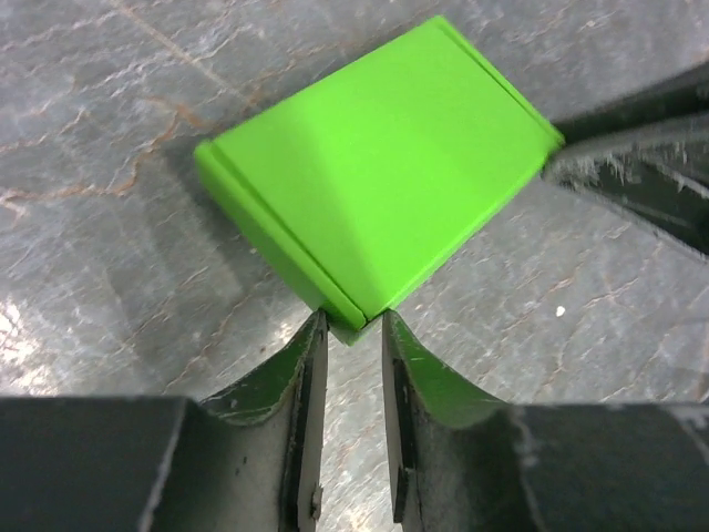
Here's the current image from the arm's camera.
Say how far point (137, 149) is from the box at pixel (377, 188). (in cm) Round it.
Around 9 cm, point to point.
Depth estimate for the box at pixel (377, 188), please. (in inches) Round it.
It's roughly 6 in from the lens.
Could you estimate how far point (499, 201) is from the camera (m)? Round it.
0.17 m, roughly.
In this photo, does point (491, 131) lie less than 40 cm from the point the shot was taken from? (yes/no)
yes
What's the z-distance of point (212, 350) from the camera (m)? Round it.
That's 0.17 m.
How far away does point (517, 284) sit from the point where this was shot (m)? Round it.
0.25 m.
